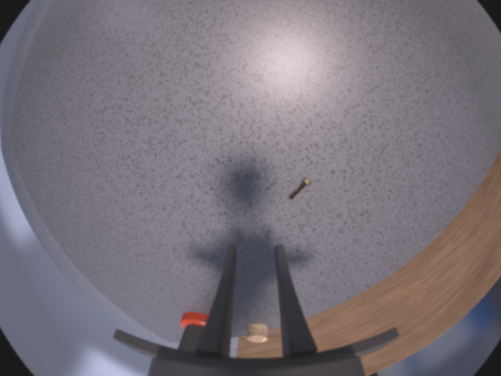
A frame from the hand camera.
* **lateral move to align with pixel (301,257):** right: 5 cm
* **the bolt at (300,188) side relative to gripper (left/right):** right
* **side shift to align with pixel (151,66):** left: 10 cm
* **fingertip-to-cylinder at (257,333) distance:** 23 cm
* **Image-frame vertical shift to point the gripper at pixel (151,66):** up
* **the bolt at (300,188) depth estimate:** 15 cm
* **pixel (301,257) along-axis distance ahead of gripper:** 5 cm
* **pixel (191,232) horizontal side vs hand:** left
